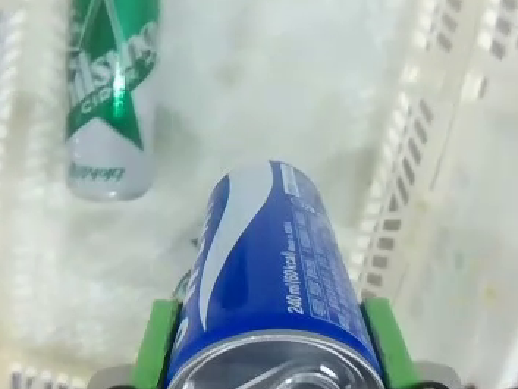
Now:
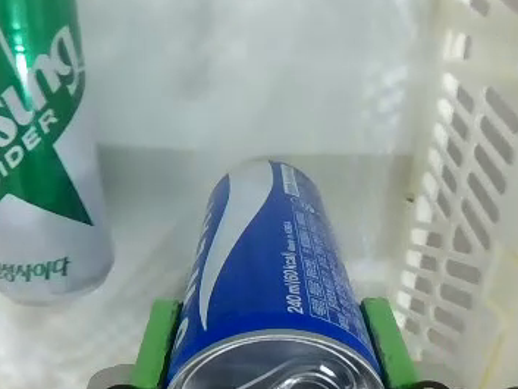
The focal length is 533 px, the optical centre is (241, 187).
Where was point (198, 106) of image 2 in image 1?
[228, 93]
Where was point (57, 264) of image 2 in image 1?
[116, 172]
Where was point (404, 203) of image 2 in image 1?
[364, 186]
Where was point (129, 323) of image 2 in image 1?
[152, 246]
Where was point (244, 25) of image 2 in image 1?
[266, 43]
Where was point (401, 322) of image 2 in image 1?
[353, 278]
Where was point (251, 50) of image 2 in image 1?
[268, 61]
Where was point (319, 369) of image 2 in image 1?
moved
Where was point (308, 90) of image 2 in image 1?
[304, 94]
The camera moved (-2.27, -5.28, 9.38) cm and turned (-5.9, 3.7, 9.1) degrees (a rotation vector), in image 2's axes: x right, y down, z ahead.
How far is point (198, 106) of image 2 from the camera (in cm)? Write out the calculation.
Same point in image 1: (228, 93)
Lens distortion: small
Corrected for the turn = (228, 93) rotated by (5.9, -3.7, -9.1) degrees = (173, 41)
Shift in y = 41 − 106 = -65 px
Pixels from centre = 41 − 187 = -146 px
Depth = (focal length × move down − pixels from centre × move ahead) / shift = (533 × (-5.28) − (-146) × 9.38) / (-65) = (-2814.24 − (-1369.48)) / (-65) = -1444.76 / (-65) = 22.2 cm
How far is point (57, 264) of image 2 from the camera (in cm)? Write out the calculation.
Same point in image 1: (116, 172)
Lens distortion: too large to triangulate
Depth ≈ 18.1 cm
